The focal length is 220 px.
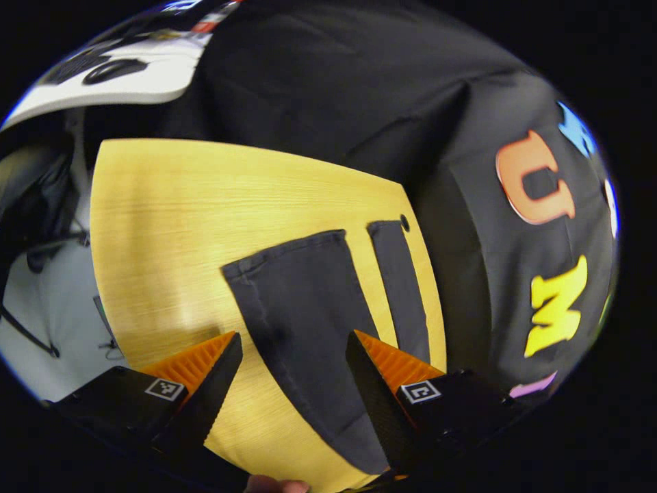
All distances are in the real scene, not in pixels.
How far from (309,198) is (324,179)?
58mm

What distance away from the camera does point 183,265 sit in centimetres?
14.6

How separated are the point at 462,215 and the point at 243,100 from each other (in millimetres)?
784

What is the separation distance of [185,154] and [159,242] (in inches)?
4.19

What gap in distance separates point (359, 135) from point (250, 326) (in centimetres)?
73.5

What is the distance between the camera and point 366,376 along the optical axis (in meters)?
0.10

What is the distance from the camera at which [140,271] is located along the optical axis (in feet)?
0.39

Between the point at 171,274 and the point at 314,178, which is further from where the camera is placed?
the point at 314,178

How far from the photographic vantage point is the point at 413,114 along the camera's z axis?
0.57 m

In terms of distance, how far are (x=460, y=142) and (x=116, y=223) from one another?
2.654 ft

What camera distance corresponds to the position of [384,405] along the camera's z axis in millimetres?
75

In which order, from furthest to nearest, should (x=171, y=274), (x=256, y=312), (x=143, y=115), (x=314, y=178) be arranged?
(x=143, y=115), (x=314, y=178), (x=256, y=312), (x=171, y=274)

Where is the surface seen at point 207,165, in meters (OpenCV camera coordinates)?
(-0.119, -0.094, 0.182)

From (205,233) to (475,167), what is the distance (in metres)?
0.72

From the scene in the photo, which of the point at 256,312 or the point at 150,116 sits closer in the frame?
the point at 256,312

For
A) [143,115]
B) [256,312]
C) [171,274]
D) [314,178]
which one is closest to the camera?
[171,274]

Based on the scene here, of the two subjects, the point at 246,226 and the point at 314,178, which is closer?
the point at 246,226

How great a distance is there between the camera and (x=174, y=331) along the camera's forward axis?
0.12 metres

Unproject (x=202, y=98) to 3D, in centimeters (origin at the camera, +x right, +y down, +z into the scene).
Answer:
(-37.0, -53.5, 44.9)

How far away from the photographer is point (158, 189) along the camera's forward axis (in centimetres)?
14.1

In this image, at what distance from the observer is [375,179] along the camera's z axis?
1.528ft

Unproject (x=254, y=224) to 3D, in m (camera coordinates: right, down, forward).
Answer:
(-0.073, -0.025, 0.207)

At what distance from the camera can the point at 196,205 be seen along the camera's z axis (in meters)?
0.17
